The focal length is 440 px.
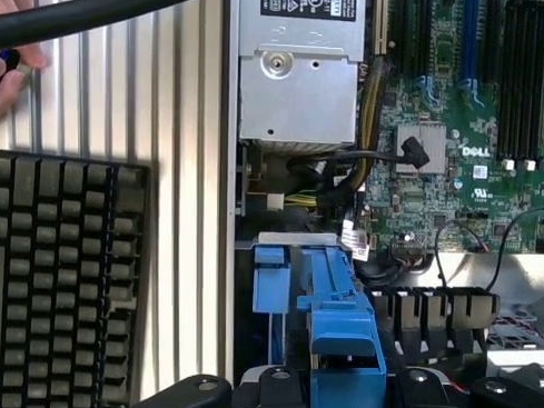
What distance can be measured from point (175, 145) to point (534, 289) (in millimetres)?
373

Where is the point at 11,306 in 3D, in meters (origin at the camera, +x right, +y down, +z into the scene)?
(-0.216, 0.085, 0.374)

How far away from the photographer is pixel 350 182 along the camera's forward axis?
1.033ft

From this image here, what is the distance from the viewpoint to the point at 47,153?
0.402m

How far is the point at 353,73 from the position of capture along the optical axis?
0.236 metres

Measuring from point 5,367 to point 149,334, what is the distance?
4.65 inches

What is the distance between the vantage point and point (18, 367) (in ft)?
1.255

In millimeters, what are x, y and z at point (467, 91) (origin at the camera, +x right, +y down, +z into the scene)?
(175, -101, 381)

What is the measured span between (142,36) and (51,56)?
8.0cm

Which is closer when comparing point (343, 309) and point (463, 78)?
point (343, 309)

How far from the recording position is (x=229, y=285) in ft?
0.779

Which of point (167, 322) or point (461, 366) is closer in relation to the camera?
point (461, 366)

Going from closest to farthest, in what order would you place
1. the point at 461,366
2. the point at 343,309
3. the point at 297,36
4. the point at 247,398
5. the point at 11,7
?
the point at 247,398, the point at 343,309, the point at 297,36, the point at 461,366, the point at 11,7

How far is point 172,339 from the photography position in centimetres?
41.1

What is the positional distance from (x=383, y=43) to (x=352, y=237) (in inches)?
6.60

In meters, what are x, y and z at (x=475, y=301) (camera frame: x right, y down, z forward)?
(0.155, 0.075, 0.319)

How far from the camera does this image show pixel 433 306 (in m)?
0.319

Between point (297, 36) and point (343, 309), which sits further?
point (297, 36)

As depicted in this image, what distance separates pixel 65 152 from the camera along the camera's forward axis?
1.321 feet

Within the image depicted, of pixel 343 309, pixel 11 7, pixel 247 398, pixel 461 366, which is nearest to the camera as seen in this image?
pixel 247 398

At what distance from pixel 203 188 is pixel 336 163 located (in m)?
0.123

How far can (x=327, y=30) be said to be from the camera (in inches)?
9.20

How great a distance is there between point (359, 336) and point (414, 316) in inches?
8.89
